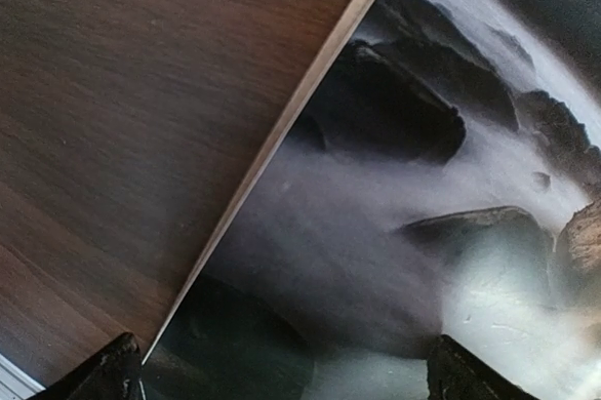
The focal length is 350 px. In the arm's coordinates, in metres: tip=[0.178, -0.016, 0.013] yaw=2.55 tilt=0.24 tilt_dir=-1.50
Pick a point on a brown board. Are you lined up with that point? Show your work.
Brown board: pixel (144, 60)
Going straight down, the gripper lands at: (288, 343)
Offset right in the image ≈ -0.040 m
Offset up in the image ≈ 0.085 m
Image right, in the arm's axes = (cos(yaw), sin(yaw)) = (cos(2.55), sin(2.55)) = (-0.830, 0.558)
Image up, in the arm's axes = (-sin(yaw), cos(yaw)) = (-0.558, -0.830)
Move = offset right * image right + offset up * image up = -0.040 * (-0.830, 0.558) + 0.085 * (-0.558, -0.830) = (-0.014, -0.093) m
New position = tip + move = (0.178, -0.016) + (-0.014, -0.093) = (0.164, -0.109) m
Distance to move = sqrt((-0.014)^2 + (-0.093)^2) = 0.094 m
Lined up (within 0.02 m)? 0.094 >= 0.02, so no
